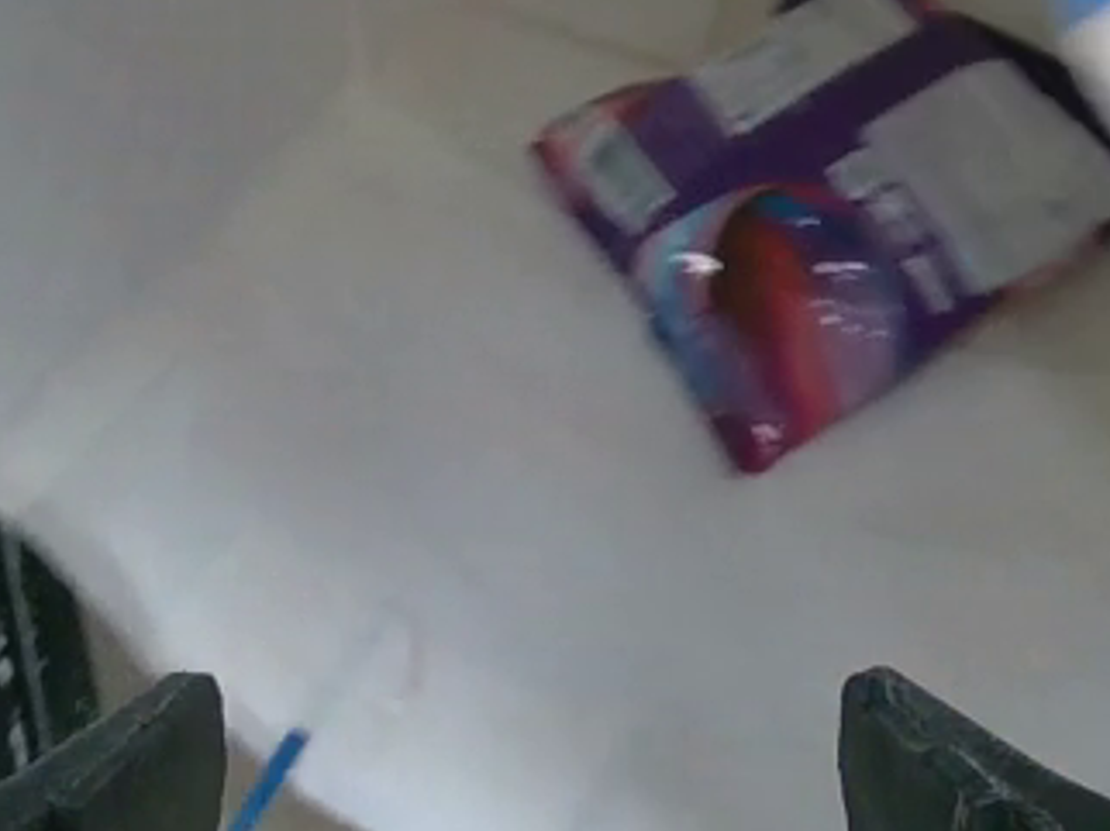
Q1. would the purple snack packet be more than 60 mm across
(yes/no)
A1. yes

